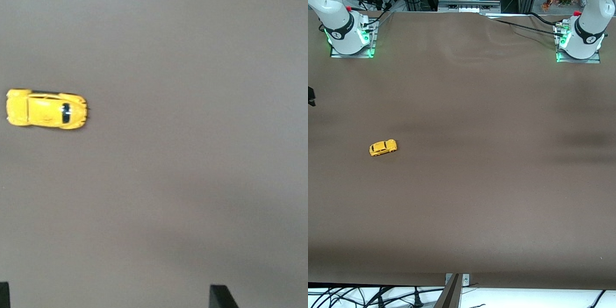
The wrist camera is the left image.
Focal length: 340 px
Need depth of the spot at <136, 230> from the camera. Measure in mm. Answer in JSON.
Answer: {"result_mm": 492}
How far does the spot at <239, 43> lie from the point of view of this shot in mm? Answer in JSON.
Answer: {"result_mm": 432}
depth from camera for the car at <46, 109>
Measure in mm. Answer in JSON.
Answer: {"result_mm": 419}
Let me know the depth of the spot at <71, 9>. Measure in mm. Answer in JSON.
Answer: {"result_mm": 424}
